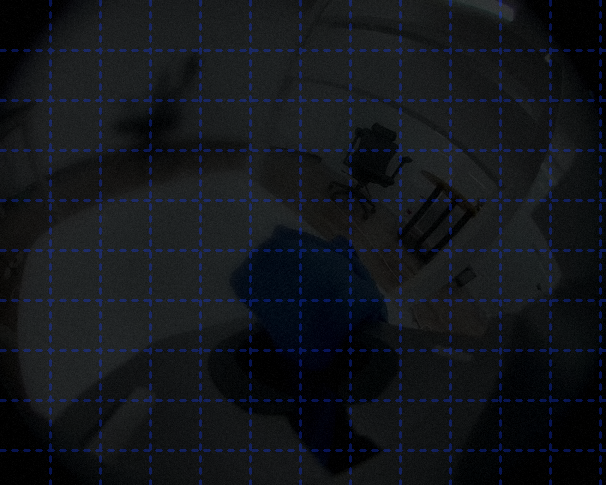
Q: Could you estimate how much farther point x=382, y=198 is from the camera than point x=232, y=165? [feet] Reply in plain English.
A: The extra depth of point x=382, y=198 over point x=232, y=165 is 3.1 feet.
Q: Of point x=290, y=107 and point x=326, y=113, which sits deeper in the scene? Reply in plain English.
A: Comparing point x=326, y=113 and point x=290, y=107, the more distant object is point x=326, y=113.
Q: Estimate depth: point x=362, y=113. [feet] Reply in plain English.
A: The distance from the camera to point x=362, y=113 comes out to 6.6 feet.
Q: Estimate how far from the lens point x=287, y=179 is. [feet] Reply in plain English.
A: In camera coordinates, point x=287, y=179 has a depth of 4.9 feet.
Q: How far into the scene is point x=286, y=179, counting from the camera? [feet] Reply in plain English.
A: Point x=286, y=179 is at a depth of 4.9 feet.
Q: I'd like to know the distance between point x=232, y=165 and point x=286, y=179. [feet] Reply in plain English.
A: The distance of point x=232, y=165 from point x=286, y=179 is about 2.0 feet.
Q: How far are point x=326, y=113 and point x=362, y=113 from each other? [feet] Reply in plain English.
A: The straight-line distance between point x=326, y=113 and point x=362, y=113 is 2.2 feet.
